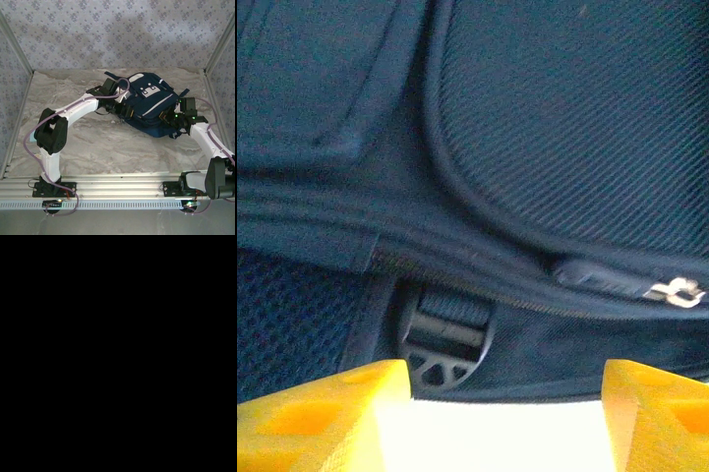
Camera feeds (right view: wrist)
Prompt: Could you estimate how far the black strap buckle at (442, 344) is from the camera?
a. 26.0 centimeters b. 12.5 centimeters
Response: b

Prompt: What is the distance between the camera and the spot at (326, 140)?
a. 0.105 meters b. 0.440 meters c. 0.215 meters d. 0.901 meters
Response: a

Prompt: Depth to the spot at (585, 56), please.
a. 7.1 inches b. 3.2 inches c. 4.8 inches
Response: c

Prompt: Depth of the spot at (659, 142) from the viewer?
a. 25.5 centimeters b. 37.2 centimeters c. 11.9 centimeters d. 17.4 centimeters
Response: c

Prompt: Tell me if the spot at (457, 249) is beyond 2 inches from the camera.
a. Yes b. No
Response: a

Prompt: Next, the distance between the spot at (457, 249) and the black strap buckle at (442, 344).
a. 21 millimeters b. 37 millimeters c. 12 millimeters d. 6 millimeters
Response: b

